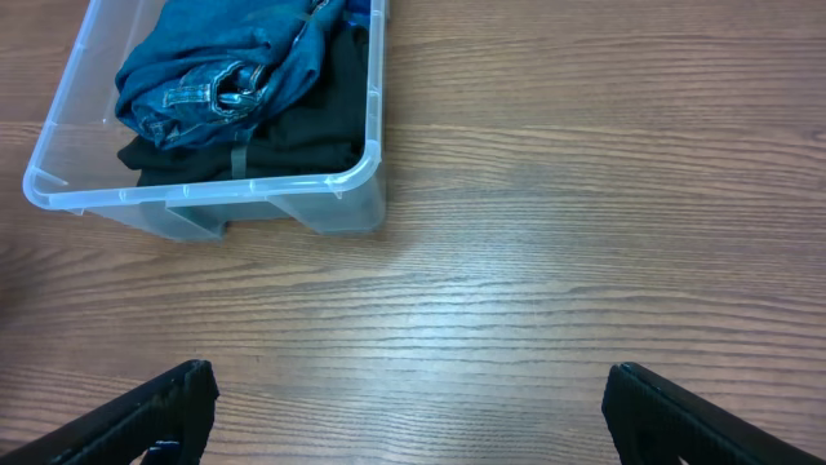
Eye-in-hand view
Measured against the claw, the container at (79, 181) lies left.
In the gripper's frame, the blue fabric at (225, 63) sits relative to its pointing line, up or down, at 0.055 m up.
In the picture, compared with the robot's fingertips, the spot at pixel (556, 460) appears lower.
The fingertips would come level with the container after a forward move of 0.263 m.
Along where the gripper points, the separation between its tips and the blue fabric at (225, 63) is 0.269 m.
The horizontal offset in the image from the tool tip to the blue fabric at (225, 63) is 0.142 m left.
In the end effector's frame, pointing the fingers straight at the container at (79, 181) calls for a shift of 0.282 m left and 0.037 m down.
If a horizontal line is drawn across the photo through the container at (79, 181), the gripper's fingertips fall below it.
